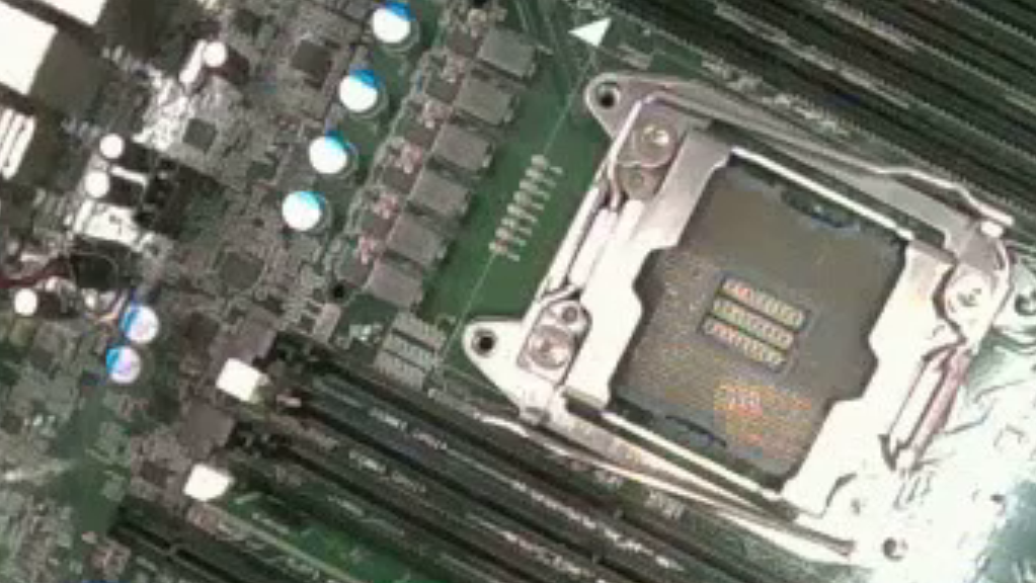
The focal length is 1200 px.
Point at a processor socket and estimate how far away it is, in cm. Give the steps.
Position in the image: (751, 329)
Edge pixels: (574, 222), (949, 409)
Size in pixels = √((949 - 574)² + (409 - 222)²) = 419 px
True size ≈ 10.5 cm
Depth = focal length × true size / size in pixels = 1200 × 10.5 / 419 = 30.1 cm
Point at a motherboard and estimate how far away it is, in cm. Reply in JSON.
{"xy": [663, 320], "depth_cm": 30.0}
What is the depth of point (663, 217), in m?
0.299
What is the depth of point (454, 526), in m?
0.309
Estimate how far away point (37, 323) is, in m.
0.321
